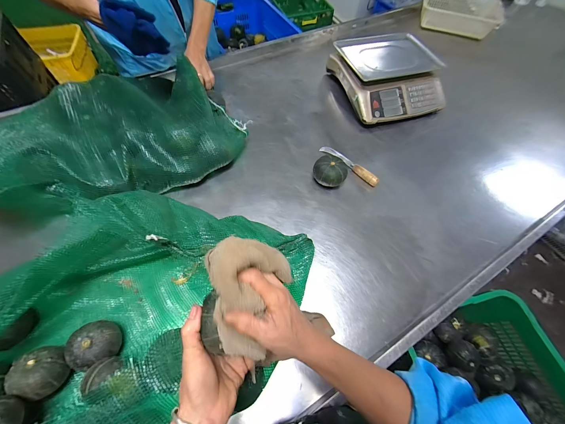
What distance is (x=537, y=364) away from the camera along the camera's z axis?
739 millimetres

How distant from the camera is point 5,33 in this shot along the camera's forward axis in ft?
4.515

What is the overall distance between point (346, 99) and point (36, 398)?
1.079 metres

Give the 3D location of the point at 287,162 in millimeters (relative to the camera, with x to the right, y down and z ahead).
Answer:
(15, -152, 741)

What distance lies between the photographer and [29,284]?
0.419m

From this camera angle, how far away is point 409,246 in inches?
24.70

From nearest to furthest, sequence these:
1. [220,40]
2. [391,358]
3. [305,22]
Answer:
1. [391,358]
2. [220,40]
3. [305,22]

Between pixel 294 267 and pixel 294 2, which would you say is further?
pixel 294 2

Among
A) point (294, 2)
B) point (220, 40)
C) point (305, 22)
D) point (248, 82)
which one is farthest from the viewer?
point (294, 2)

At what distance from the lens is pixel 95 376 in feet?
1.275

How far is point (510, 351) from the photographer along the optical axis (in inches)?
31.54

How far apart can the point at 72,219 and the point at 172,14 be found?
0.658 m

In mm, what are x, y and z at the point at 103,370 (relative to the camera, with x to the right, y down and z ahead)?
(-294, 260, 398)

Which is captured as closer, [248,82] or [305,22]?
[248,82]

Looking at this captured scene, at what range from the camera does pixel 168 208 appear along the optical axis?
54.2 centimetres

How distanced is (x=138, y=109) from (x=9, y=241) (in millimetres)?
447

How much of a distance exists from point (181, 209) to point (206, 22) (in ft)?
2.080

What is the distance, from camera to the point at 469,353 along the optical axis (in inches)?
26.57

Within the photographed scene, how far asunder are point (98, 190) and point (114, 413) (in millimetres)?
428

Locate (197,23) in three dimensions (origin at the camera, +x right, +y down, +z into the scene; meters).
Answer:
(-0.268, -0.596, 0.764)

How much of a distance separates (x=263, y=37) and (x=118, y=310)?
1.458 m

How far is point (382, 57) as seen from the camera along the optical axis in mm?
899

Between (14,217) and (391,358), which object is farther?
(14,217)
